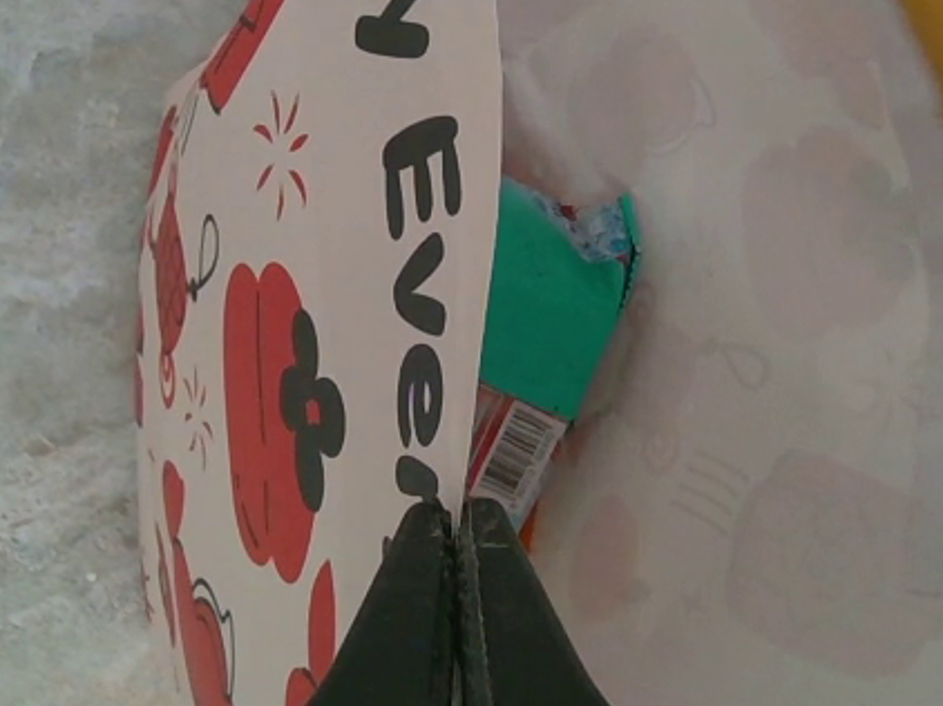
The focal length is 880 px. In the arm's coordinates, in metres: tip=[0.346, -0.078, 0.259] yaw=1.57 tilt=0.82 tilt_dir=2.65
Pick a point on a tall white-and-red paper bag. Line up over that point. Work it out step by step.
Tall white-and-red paper bag: at (311, 374)
Spot straight below the gripper: (358, 526)
Offset right in the picture: about -0.005 m
Offset up in the picture: about 0.021 m
Picture right, in the arm's axes = (cos(yaw), sin(yaw)) = (cos(1.57), sin(1.57)) = (0.001, 1.000)
Picture up, in the arm's axes = (-sin(yaw), cos(yaw)) = (-1.000, 0.001)
Move = offset right * picture right + offset up * picture up = -0.005 * (0.001, 1.000) + 0.021 * (-1.000, 0.001) = (-0.021, -0.005) m
New position = tip + move = (0.346, -0.078) + (-0.021, -0.005) = (0.325, -0.083) m
Distance to move = sqrt((-0.021)^2 + (-0.005)^2) = 0.022 m
Lined up to begin with (within 0.02 m)? 0.022 >= 0.02, so no
